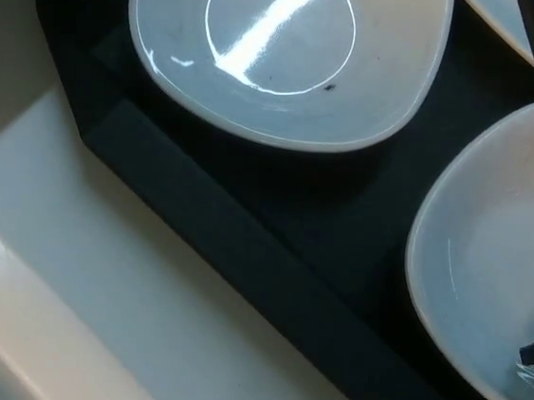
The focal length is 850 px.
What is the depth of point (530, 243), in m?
0.356
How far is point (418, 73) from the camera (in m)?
0.347
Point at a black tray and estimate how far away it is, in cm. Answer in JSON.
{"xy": [291, 218], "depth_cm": 35.1}
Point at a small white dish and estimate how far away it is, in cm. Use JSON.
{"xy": [291, 16], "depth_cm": 36.4}
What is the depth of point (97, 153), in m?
0.327
